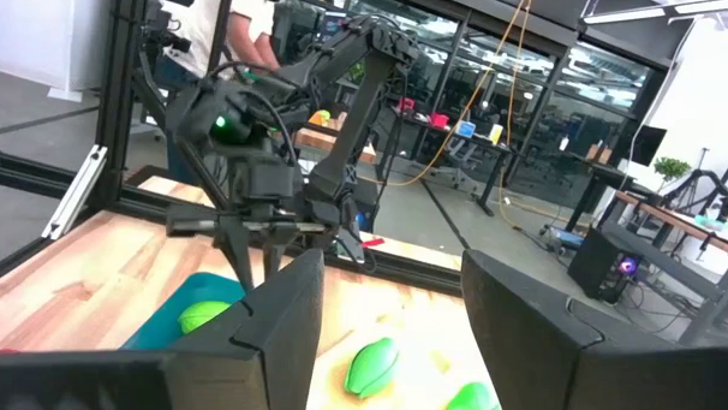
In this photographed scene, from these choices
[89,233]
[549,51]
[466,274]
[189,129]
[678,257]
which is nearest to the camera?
[466,274]

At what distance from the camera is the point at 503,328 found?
0.273ft

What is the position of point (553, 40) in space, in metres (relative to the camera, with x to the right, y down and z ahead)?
(2.079, -1.808, 4.236)

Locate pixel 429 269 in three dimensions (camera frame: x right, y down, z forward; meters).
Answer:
(0.129, 0.128, 0.776)

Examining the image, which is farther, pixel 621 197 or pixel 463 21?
pixel 463 21

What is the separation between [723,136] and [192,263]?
474.0 centimetres

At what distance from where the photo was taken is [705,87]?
3.914 m

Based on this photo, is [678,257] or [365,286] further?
[678,257]

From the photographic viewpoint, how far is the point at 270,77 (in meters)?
0.477

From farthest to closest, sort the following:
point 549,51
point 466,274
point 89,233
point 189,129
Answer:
point 549,51 > point 89,233 > point 189,129 > point 466,274

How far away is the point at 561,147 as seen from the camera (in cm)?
473.2

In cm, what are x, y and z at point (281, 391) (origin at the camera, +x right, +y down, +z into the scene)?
(-1.4, 3.2, 6.7)

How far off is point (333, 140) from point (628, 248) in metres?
2.777

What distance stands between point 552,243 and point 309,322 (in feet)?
14.753

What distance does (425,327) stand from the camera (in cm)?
60.4

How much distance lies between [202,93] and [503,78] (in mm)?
4541

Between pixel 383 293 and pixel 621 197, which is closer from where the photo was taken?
pixel 383 293

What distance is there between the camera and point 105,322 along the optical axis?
0.432 meters

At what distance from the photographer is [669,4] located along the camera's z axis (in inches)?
137.44

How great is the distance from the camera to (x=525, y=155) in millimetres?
4769

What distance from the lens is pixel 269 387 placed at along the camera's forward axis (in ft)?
0.198

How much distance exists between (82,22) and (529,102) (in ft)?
14.973

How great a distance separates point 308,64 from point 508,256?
3313 millimetres
